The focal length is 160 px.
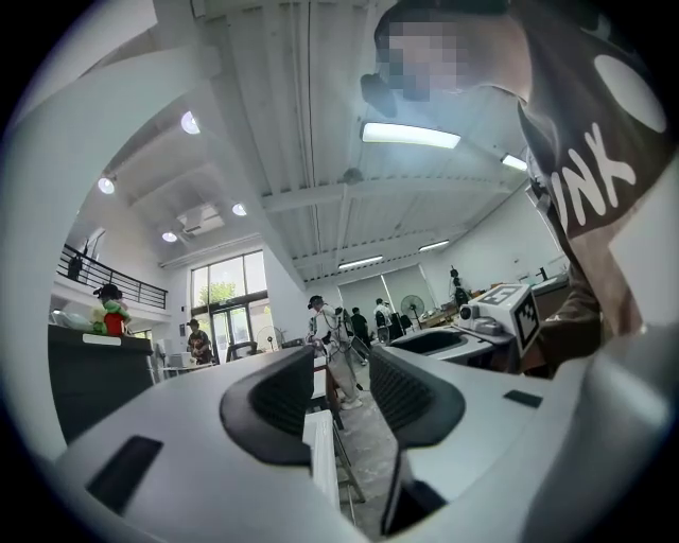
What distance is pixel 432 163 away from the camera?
1.95 meters

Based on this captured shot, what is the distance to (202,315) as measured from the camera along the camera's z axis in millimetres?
4719

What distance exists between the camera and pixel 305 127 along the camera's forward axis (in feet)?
3.86

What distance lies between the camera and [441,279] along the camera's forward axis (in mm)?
5713

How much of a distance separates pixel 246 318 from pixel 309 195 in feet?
15.65

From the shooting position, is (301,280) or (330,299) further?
(330,299)

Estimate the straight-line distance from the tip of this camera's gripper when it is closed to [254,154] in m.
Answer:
1.89

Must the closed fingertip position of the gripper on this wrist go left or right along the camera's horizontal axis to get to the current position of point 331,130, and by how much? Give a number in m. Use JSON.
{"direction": "left", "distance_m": 0.113}

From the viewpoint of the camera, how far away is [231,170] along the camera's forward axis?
111.4cm

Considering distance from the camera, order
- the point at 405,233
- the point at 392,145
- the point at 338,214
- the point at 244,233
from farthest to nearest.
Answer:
the point at 244,233
the point at 405,233
the point at 338,214
the point at 392,145

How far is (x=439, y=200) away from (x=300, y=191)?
2842 mm

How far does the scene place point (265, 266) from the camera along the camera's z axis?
211.75 inches

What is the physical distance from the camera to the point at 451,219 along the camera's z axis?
152.03 inches

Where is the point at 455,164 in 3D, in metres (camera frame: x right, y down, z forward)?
(1.850, -1.734, 2.014)

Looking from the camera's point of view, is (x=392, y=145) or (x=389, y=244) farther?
(x=389, y=244)

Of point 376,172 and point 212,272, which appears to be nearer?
point 376,172

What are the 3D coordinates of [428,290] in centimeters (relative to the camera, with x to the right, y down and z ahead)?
(332.0, 74.9, 576.3)

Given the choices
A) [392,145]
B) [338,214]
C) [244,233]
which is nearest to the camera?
[392,145]

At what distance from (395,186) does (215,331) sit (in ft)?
21.98

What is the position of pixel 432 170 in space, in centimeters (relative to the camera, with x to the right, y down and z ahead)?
(141.0, -158.1, 208.1)

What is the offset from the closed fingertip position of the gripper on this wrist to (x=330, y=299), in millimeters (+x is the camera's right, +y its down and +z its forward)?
(-401, 908, 5156)

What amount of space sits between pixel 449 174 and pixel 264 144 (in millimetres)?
2814

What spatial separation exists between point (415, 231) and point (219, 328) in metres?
7.06

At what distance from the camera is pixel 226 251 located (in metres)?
5.34

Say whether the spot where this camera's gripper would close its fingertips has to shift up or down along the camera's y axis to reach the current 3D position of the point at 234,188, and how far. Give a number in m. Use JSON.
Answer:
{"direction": "up", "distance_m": 0.862}

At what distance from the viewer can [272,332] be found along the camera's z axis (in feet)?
15.42

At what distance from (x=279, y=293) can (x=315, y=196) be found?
13.258 ft
